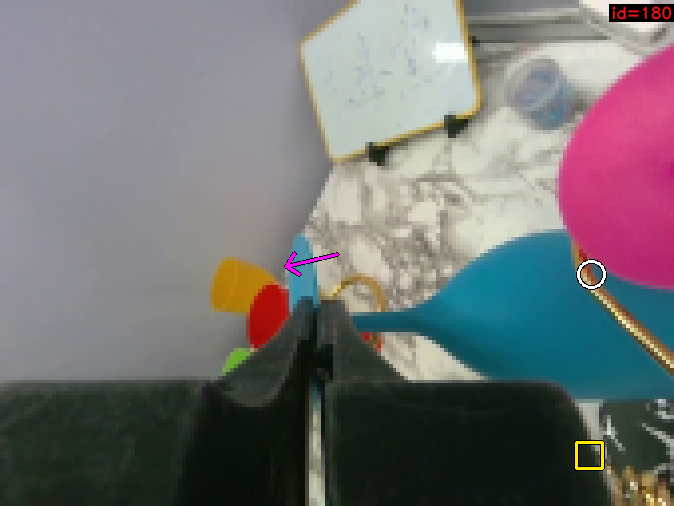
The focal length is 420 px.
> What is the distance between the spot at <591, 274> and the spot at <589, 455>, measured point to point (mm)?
138mm.
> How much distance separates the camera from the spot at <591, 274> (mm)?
149mm.
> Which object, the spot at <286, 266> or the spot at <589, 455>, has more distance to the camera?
The spot at <286, 266>.
